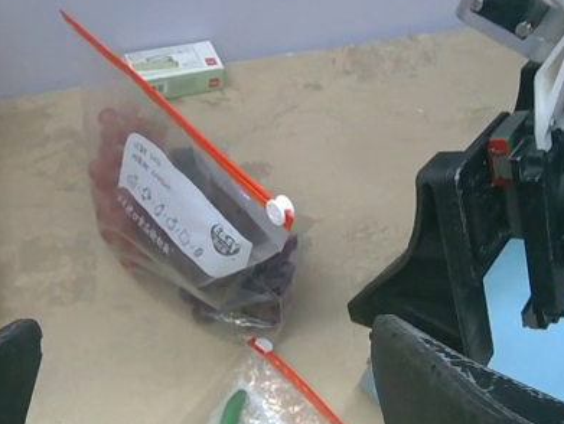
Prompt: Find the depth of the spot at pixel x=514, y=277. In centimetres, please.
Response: roughly 57.7 cm

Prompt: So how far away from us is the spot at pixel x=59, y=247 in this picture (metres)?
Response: roughly 0.532 m

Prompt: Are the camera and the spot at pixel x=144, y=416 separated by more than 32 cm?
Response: yes

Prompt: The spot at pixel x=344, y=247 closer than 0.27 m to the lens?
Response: no

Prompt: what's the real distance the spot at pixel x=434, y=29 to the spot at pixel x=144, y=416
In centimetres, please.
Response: roughly 66.3 cm

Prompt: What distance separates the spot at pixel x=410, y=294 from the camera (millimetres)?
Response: roughly 269 mm

